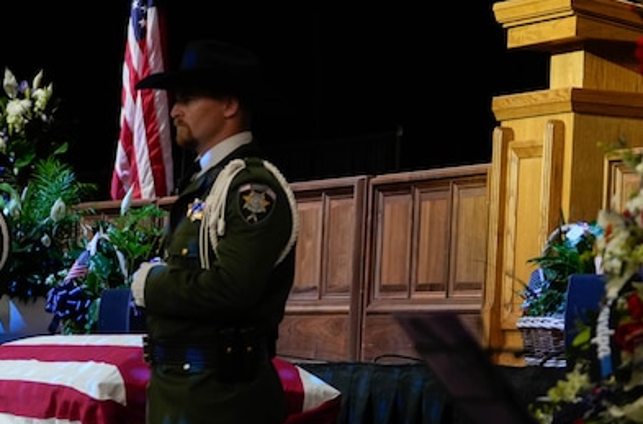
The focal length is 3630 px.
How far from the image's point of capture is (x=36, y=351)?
876cm

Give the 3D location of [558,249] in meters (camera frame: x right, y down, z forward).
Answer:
(0.62, 0.10, 9.53)

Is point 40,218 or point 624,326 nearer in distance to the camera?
point 624,326

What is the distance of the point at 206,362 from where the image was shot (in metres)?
7.38

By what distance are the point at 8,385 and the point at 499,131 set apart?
100.0 inches

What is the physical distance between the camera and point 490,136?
71.6ft

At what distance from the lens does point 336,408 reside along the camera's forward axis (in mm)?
8512

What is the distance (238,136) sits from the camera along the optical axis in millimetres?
7705

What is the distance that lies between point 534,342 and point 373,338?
5.05 metres

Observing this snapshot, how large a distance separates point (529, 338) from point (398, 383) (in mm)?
397

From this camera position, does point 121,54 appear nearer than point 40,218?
No

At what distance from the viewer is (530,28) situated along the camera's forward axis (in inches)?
400

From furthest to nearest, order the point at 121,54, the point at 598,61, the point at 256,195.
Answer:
the point at 121,54 > the point at 598,61 > the point at 256,195

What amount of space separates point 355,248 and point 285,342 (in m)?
0.87

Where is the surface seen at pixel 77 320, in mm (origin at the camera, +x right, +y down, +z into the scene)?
(-796, 353, 11881)

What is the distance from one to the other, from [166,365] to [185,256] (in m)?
0.25

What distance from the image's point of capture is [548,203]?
10.1 m

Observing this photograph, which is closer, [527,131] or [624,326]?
[624,326]

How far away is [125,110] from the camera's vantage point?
64.2 feet

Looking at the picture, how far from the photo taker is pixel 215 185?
7472 millimetres

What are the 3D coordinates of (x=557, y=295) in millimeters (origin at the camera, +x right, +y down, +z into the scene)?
(612, 217, 9433)

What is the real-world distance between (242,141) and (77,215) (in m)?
5.41

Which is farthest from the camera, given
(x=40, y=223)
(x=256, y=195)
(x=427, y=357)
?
(x=40, y=223)
